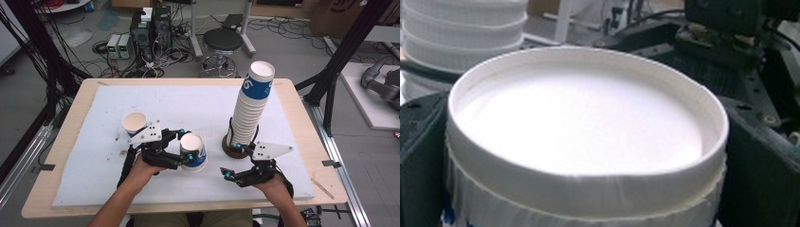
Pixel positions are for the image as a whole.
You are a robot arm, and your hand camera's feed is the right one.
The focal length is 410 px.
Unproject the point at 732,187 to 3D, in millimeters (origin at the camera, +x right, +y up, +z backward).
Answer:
(29, -16, -95)

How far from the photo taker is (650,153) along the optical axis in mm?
83

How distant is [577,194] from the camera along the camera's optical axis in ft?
0.223

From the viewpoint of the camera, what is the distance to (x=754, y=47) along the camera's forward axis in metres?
0.238

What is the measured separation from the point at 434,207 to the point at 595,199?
0.125ft

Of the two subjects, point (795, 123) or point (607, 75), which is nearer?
point (607, 75)

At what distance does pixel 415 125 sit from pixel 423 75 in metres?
0.160

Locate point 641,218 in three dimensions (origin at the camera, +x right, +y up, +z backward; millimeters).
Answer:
(7, -18, -71)

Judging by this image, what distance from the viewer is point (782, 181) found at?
8.0 cm

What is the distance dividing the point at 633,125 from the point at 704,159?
19mm

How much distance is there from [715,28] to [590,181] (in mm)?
194

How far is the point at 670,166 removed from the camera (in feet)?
0.263

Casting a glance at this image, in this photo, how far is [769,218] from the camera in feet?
0.272

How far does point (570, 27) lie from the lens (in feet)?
9.750

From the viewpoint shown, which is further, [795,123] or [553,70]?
[795,123]

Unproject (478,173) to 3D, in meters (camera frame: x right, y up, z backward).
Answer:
(-0.023, -0.011, -0.073)

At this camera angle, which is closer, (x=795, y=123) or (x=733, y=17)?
(x=795, y=123)

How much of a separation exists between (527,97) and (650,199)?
4.1 centimetres

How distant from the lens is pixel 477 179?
0.074 meters

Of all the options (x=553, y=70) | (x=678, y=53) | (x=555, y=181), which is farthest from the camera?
(x=678, y=53)

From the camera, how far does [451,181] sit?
0.265 feet

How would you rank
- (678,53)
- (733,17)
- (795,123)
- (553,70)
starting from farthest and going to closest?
(678,53) > (733,17) > (795,123) > (553,70)
